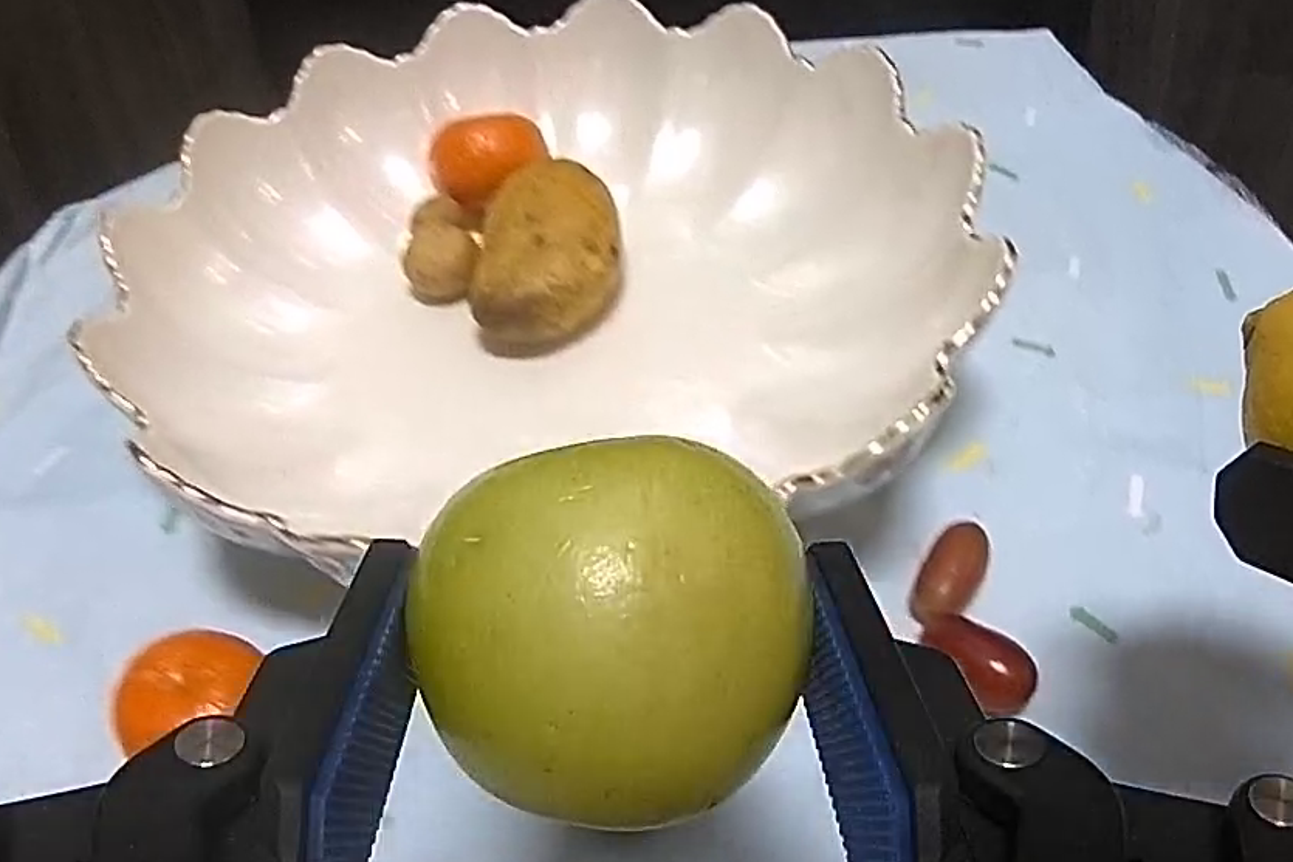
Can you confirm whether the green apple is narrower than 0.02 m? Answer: no
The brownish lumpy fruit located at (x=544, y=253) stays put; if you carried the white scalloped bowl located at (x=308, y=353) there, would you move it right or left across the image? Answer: right
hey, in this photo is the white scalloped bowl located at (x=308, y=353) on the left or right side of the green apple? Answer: left
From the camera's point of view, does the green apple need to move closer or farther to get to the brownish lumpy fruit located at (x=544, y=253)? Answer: farther
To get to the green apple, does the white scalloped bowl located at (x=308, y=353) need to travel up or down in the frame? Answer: down
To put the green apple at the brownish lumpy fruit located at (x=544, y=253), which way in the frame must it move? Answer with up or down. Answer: up
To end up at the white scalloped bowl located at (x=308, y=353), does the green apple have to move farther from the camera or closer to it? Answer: farther
